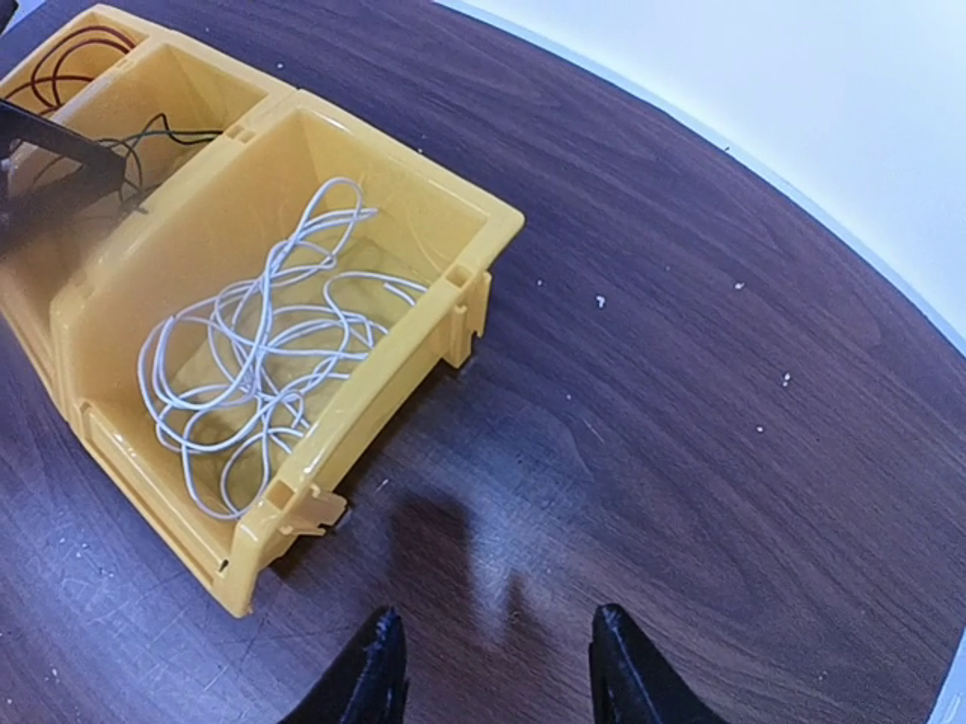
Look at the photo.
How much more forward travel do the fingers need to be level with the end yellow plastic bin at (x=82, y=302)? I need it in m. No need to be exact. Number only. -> 0.08
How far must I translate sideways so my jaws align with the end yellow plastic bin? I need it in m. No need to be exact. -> 0.16 left
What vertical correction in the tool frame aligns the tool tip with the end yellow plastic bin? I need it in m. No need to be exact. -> 0.05 up
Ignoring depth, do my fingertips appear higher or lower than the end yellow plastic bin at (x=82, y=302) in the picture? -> lower
